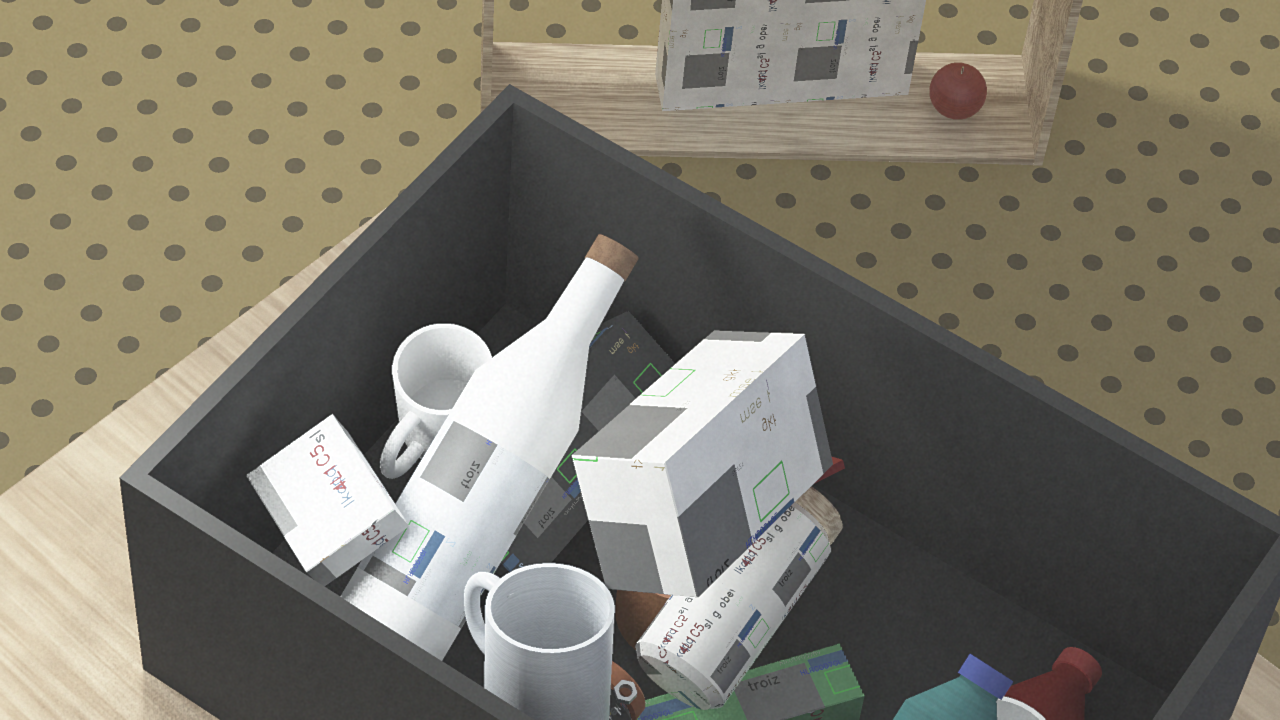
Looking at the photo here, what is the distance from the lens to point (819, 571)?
2161 millimetres

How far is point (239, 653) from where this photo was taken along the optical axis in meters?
1.98

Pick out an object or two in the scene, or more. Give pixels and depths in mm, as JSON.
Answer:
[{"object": "box", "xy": [703, 462], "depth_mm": 1877}, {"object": "mug", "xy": [428, 388], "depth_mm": 2143}]

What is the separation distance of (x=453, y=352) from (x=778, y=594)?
0.925 ft

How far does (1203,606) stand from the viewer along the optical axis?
2031mm

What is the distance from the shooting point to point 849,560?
85.36 inches

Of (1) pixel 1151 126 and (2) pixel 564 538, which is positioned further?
(1) pixel 1151 126

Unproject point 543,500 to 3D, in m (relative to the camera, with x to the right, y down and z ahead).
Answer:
(-0.064, 0.093, 2.095)

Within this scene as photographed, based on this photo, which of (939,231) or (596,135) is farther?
(939,231)

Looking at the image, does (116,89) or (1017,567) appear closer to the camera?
(1017,567)

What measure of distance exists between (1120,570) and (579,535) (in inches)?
14.53

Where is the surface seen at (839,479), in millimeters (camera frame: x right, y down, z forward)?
(137, 82, 2180)

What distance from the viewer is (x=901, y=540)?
7.154 ft

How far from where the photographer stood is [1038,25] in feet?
11.87

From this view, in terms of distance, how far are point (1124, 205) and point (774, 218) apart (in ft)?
1.32

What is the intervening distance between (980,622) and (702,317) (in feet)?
0.91

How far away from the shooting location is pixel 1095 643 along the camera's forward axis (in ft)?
6.99

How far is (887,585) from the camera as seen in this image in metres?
2.16
